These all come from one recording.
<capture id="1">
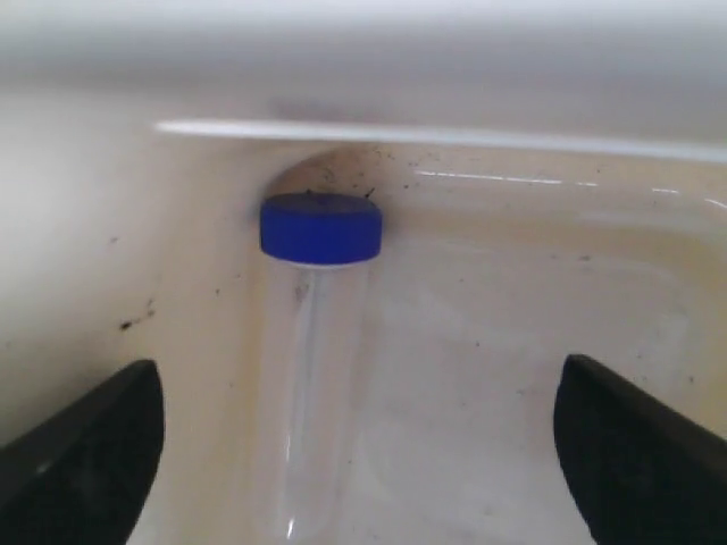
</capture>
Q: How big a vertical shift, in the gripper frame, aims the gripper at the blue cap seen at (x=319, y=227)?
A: Up: 2.8 cm
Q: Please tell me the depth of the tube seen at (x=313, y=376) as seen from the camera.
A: About 17.6 cm
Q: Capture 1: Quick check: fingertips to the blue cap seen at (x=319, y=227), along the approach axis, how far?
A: About 3.1 cm
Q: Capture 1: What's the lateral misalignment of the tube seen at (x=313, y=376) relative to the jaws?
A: Left: 1.4 cm
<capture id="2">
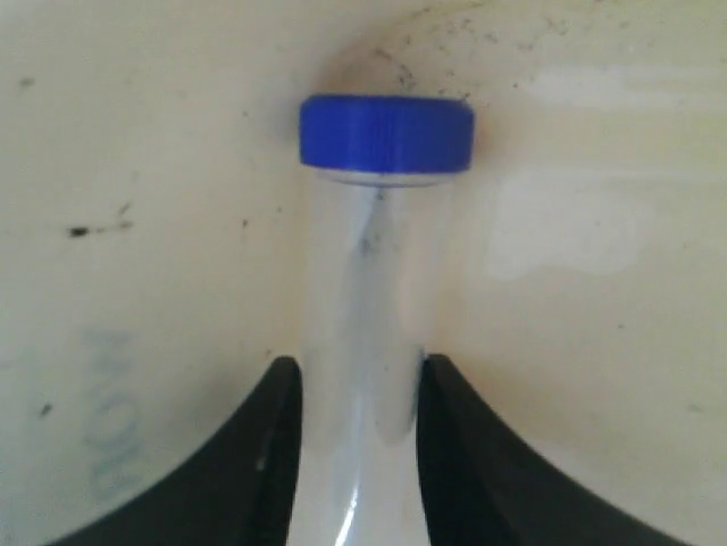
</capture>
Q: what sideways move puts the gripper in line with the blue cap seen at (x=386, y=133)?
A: Right: 0.5 cm
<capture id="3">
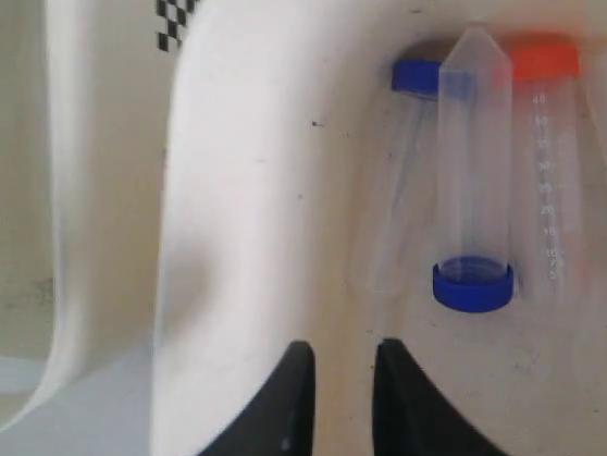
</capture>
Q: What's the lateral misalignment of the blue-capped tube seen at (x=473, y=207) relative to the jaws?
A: Right: 6.0 cm
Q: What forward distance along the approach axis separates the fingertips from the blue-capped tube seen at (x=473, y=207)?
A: About 13.1 cm
